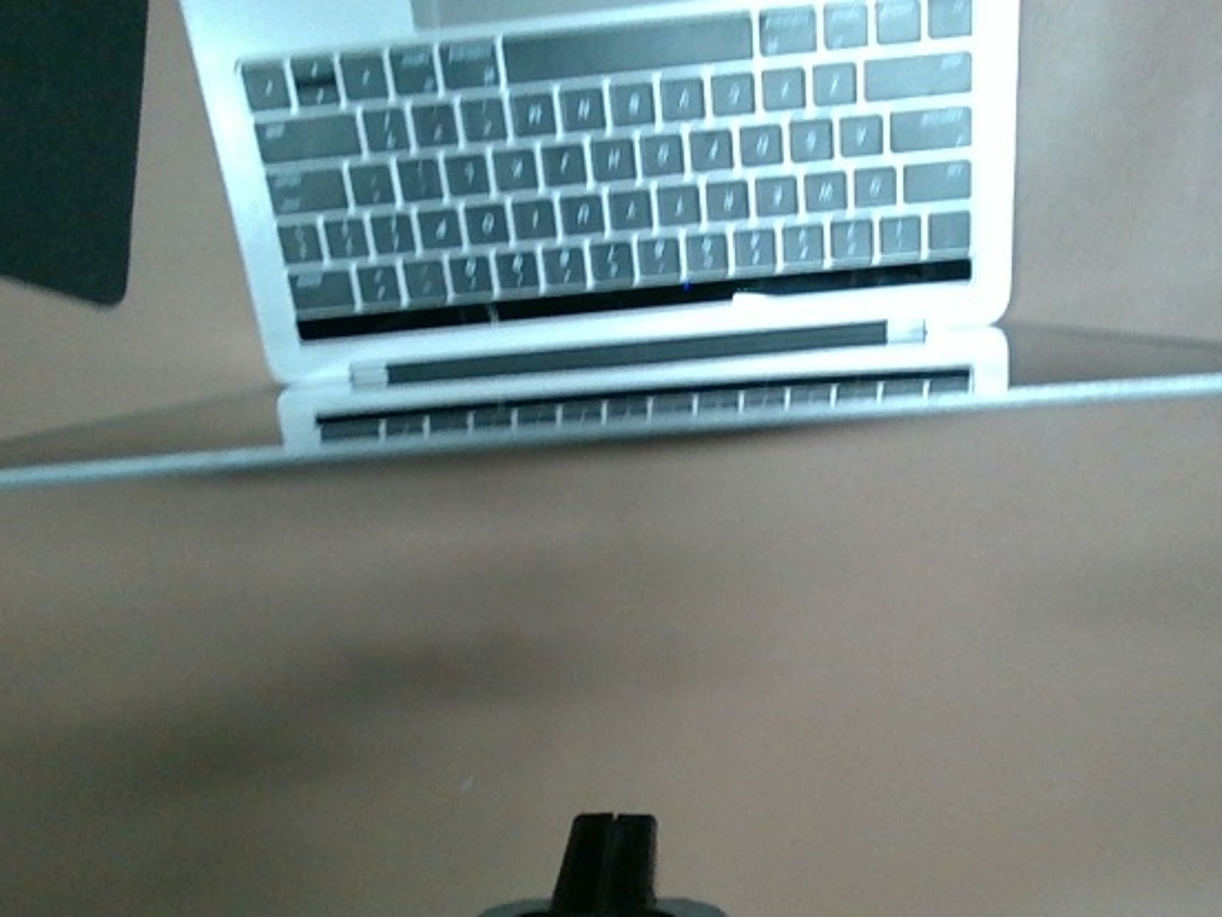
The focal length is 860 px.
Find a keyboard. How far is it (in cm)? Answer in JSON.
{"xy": [758, 145], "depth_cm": 32.2}
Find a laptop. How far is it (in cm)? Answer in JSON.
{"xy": [525, 215], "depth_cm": 33.3}
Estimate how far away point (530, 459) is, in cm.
37.0
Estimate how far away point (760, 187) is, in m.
0.327
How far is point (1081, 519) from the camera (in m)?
0.374
